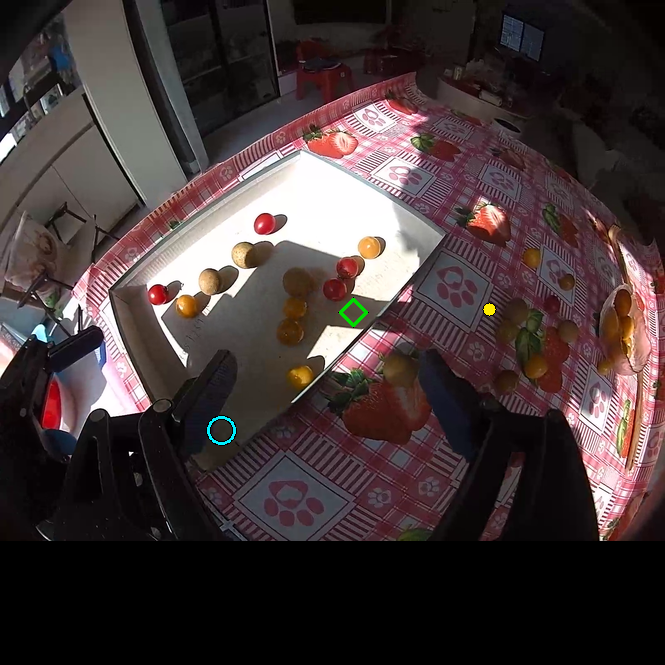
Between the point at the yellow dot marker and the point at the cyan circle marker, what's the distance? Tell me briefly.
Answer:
265 mm or so.
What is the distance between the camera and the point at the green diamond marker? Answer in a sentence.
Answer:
It's about 217 mm away.
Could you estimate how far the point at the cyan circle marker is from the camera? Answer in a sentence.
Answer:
I'd estimate 169 mm.
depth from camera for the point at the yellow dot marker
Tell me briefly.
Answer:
214 mm or so.
